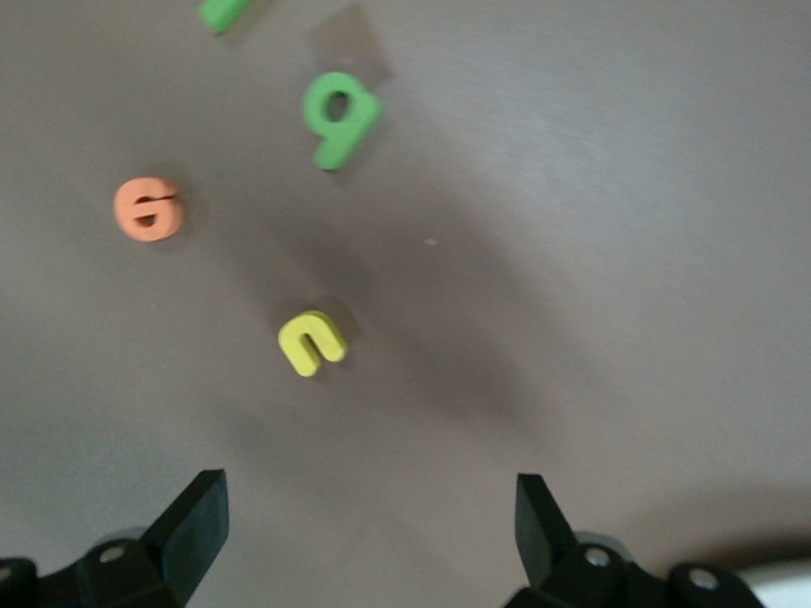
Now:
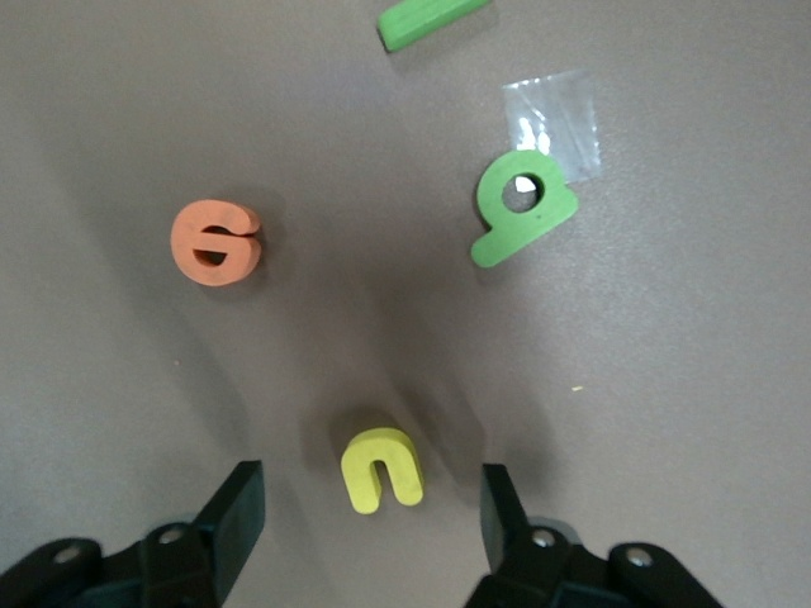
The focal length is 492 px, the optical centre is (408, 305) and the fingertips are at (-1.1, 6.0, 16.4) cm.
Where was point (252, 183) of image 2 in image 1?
[160, 158]
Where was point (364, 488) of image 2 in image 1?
[301, 356]
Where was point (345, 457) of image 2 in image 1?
[280, 337]
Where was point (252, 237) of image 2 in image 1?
[172, 198]
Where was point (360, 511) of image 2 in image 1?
[303, 374]
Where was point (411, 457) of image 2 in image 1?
[326, 325]
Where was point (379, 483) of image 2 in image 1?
[312, 350]
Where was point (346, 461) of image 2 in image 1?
[282, 340]
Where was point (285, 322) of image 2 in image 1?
[214, 254]
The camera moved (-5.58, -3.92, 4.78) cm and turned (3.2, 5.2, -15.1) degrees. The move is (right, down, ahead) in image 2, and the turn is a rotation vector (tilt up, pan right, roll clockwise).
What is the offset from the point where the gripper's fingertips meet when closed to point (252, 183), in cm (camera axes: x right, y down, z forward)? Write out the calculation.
Match in image 1: (160, 158)
Lens distortion: small
Corrected for the turn = (160, 158) rotated by (-3.2, -5.2, 15.1) degrees = (153, 114)
Parallax in x = 153 - 252 = -99 px
Pixels from centre = 153 - 408 = -255 px
Depth = (focal length · move right - pixels from centre · move ahead) / parallax = (492 · (-5.58) - (-255) · 4.78) / (-99) = (-2745.36 - (-1218.9)) / (-99) = -1526.46 / (-99) = 15.4 cm
Right of the camera = (x - centre x) · depth / focal length = (252 - 408) · 15.4 / 492 = -4.9 cm
Down from the camera = (y - centre y) · depth / focal length = (183 - 305) · 15.4 / 492 = -3.8 cm
From the fingertips = (right, down, depth) - fingertips = (-4.9, -3.8, 15.4) - (-1.1, 6.0, 16.4) = (-3.8, -9.8, -1.0) cm
Would closing now pinch that exact spot? no
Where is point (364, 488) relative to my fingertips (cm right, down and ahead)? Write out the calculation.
Match in image 1: (301, 356)
Lens distortion: small
Corrected for the turn = (301, 356) rotated by (-3.2, -5.2, 15.1) degrees = (239, 349)
Parallax in y = 349 - 488 = -139 px
Pixels from centre = 349 - 305 = 44 px
Depth = (focal length · move down - pixels from centre · move ahead) / parallax = (492 · (-3.92) - 44 · 4.78) / (-139) = (-1928.64 - 210.32) / (-139) = -2138.96 / (-139) = 15.4 cm
Right of the camera = (x - centre x) · depth / focal length = (364 - 408) · 15.4 / 492 = -1.4 cm
Down from the camera = (y - centre y) · depth / focal length = (488 - 305) · 15.4 / 492 = 5.7 cm
From the fingertips = (right, down, depth) - fingertips = (-1.4, 5.7, 15.4) - (-1.1, 6.0, 16.4) = (-0.3, -0.3, -1.0) cm
Would closing now pinch that exact spot? yes
